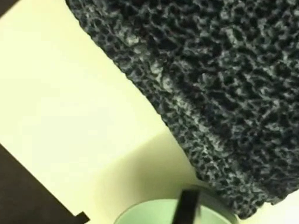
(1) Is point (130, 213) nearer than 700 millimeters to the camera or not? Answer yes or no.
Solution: Yes.
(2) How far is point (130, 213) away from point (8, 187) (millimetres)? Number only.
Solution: 1540
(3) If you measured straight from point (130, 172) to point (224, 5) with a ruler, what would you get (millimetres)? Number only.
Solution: 284
